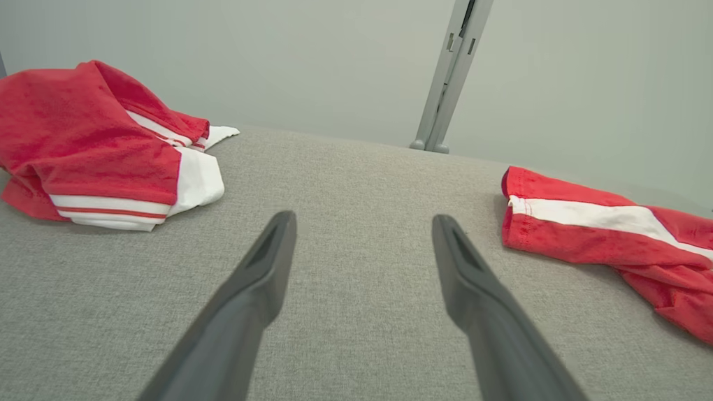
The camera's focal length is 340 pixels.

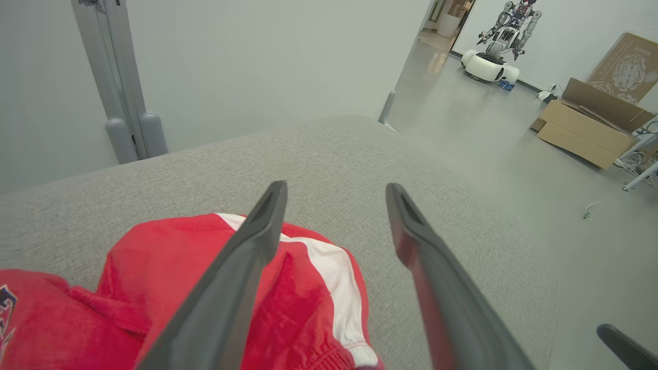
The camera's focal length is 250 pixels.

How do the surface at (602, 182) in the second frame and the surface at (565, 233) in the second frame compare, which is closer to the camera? surface at (565, 233) in the second frame
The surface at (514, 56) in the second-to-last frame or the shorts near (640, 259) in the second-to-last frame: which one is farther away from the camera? surface at (514, 56) in the second-to-last frame
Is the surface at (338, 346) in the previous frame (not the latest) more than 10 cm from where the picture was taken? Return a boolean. true
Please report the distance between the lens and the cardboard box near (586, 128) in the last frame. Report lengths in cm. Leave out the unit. 192.6
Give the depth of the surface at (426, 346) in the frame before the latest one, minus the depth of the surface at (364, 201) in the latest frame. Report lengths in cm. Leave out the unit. -11.4
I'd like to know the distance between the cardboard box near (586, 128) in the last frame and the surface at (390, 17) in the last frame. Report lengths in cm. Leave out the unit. 213.3
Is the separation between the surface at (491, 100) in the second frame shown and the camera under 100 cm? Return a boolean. false
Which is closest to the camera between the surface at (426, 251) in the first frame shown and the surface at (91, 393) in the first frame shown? surface at (91, 393) in the first frame shown
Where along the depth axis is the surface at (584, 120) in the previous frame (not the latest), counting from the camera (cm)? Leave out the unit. 89.0
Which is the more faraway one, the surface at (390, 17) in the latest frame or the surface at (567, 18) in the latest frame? surface at (567, 18) in the latest frame
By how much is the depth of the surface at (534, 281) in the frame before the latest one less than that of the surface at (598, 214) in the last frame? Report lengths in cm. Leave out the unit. 118.9
